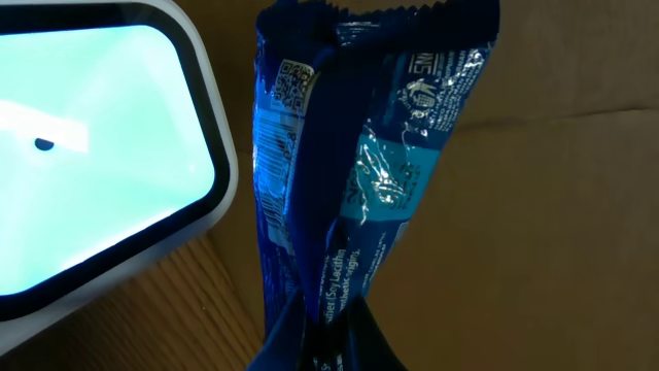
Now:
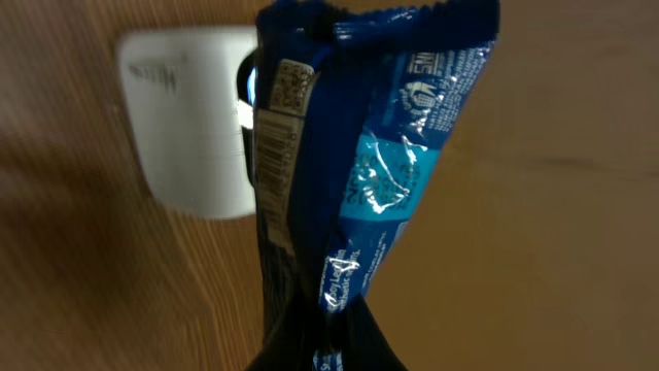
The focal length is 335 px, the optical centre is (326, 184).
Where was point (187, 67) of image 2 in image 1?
out of view
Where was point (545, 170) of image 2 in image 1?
[450, 141]
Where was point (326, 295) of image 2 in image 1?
moved
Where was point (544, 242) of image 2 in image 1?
[470, 225]
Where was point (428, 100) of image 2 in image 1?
on the gripper
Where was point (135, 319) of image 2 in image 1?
out of view
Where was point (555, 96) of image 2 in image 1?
hidden
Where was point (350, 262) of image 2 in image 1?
moved
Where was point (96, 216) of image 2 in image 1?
out of view
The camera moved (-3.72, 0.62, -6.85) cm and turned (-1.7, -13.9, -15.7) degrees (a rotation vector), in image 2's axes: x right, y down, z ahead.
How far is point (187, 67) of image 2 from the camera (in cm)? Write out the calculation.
In image 1: out of view, so can't triangulate
Estimated depth ~ 15.5 cm
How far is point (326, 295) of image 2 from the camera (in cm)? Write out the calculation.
In image 1: it moved, so can't triangulate
Estimated depth ~ 7.7 cm
